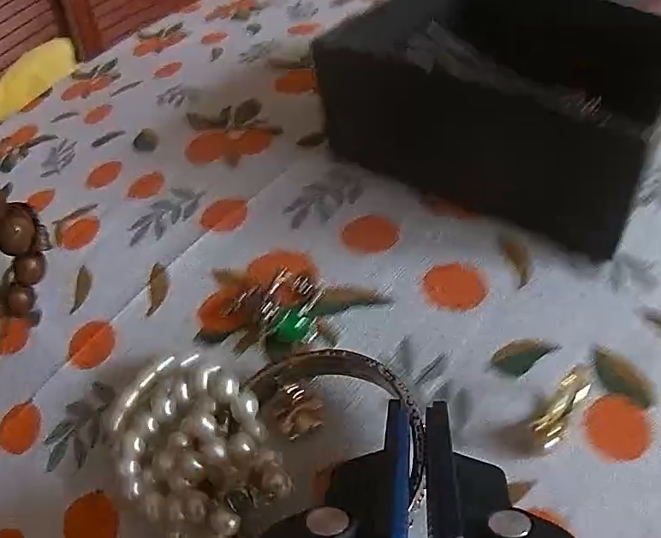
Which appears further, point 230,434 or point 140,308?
point 140,308

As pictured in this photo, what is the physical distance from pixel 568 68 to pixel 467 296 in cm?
15.2

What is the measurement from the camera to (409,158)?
0.645 feet

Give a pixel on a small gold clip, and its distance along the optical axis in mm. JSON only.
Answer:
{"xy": [556, 405], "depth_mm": 136}

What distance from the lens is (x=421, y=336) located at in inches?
6.32

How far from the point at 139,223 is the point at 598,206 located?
18.2cm

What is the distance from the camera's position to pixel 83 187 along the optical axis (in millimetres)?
249

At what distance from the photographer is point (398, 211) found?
20.0cm

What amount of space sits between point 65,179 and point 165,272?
112 mm

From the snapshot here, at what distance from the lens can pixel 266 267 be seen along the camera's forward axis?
7.49 inches

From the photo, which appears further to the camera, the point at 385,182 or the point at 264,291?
the point at 385,182

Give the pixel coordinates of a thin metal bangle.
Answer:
(352, 370)

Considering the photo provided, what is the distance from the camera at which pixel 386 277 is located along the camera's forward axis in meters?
0.18

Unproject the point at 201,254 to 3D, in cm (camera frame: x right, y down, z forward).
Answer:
(-5.0, -0.6, 20.0)

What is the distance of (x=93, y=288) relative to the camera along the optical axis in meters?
0.20

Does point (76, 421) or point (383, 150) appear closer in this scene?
point (76, 421)

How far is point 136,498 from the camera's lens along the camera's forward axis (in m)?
0.13

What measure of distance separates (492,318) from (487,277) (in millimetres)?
18

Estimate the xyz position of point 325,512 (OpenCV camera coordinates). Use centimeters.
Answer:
(-0.2, 3.9, 7.8)

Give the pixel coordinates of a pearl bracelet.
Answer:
(187, 446)
